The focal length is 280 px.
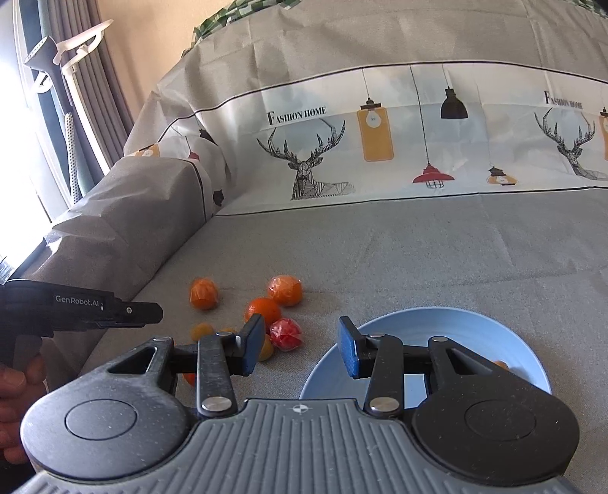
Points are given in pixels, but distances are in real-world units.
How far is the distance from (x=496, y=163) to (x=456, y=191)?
14.1cm

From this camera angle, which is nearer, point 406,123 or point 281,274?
point 281,274

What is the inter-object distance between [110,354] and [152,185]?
283 millimetres

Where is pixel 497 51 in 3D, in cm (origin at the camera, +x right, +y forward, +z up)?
(39.3, 35.4, 41.0)

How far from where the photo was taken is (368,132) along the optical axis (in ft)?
1.69

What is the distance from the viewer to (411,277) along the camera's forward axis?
0.31 metres

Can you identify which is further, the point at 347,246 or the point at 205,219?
the point at 205,219

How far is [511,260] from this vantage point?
0.905 ft

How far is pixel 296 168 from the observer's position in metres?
0.58

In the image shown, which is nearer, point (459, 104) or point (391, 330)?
point (391, 330)

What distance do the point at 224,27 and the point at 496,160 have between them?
2.222ft

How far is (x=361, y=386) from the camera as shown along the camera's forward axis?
8.51 inches

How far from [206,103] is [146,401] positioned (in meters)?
0.67

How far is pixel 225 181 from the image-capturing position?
0.61 metres

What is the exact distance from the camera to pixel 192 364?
85 millimetres

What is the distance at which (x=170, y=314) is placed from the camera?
346 millimetres

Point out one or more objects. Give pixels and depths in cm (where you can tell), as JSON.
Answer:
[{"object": "garment steamer", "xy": [45, 53]}, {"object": "light blue plate", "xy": [437, 322], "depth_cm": 22.9}, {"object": "red fruit", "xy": [285, 333], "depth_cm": 25.8}]

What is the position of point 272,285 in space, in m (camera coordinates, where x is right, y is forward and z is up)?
(-0.032, 0.316, -0.034)
